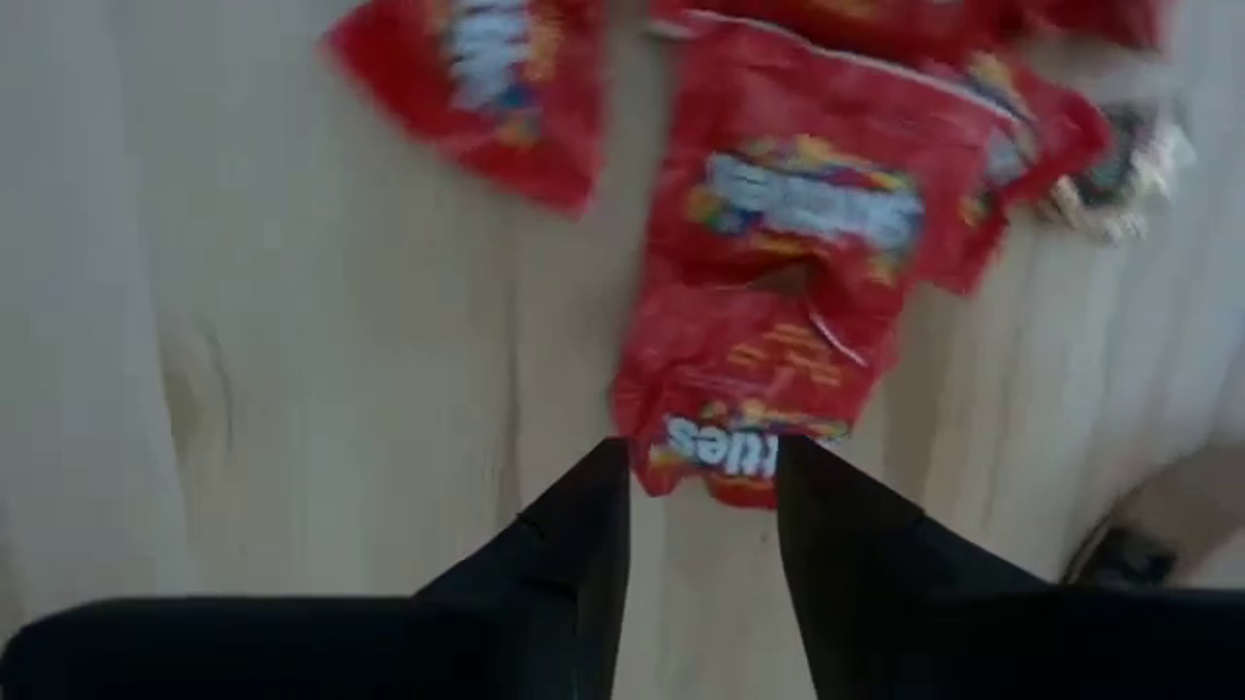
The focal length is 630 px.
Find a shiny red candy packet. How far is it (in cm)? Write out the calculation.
Pixel: (732, 380)
Edge pixels: (615, 380), (858, 412)
Apparent size = √((858 − 615)² + (412 − 380)²) = 245 px
Actual size ≈ 7.1 cm
Distance from the camera = focal length × actual size / apparent size = 630 × 7.1 / 245 = 18.3 cm
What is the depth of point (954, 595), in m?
0.056
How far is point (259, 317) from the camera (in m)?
0.165
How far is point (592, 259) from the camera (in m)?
0.175
